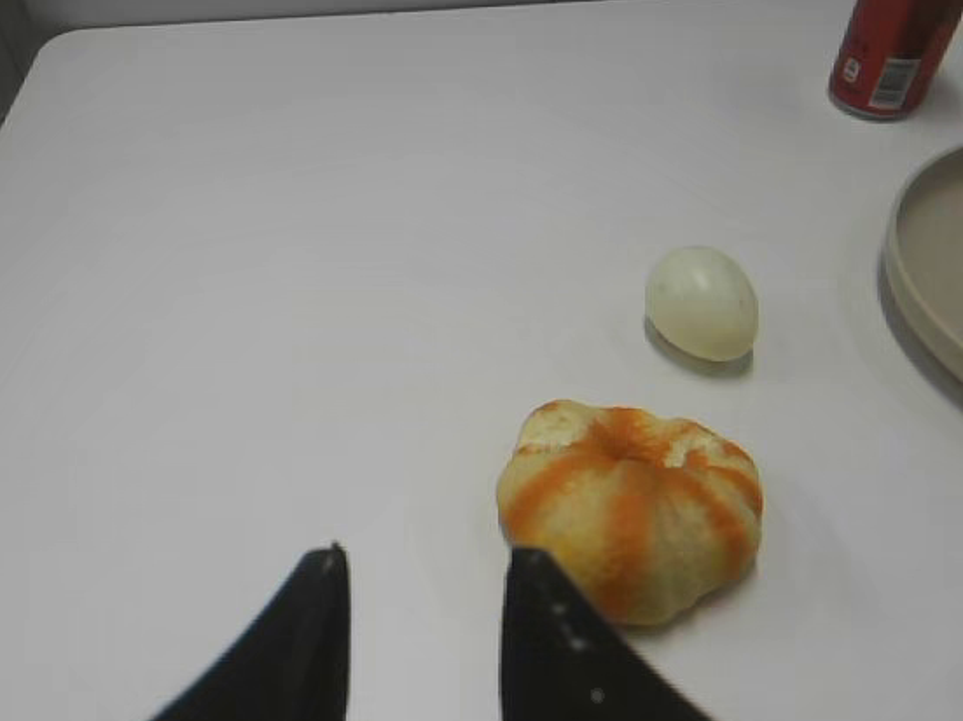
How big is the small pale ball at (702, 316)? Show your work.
Real size ≈ 5.1 cm
Opposite edges: (702, 247), (702, 363)
Apparent size = 363 - 247 = 116 px
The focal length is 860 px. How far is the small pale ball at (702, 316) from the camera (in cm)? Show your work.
Depth = focal length × real size / apparent size = 860 × 5.1 / 116 = 37.8 cm
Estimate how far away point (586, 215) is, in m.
0.467
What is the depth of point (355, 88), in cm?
56.1
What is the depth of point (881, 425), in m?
0.367
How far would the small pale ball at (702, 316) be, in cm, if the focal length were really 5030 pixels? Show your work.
Depth = focal length × real size / apparent size = 5030 × 5.1 / 116 = 221.1 cm
